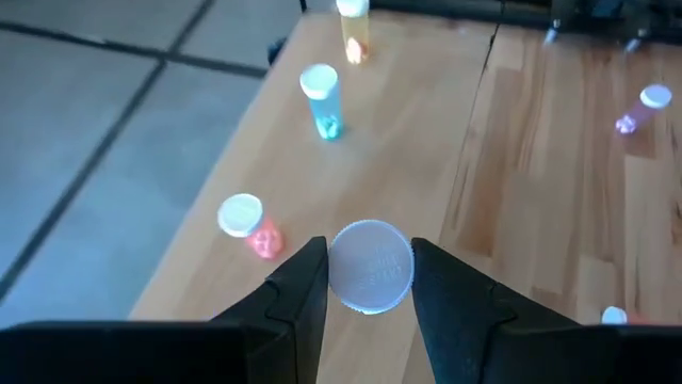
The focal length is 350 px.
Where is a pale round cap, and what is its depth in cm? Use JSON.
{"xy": [370, 251], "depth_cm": 9.7}
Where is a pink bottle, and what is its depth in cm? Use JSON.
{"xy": [245, 222], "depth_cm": 20.5}
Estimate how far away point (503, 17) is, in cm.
52.8
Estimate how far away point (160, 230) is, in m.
1.380
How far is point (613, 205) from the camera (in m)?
0.391
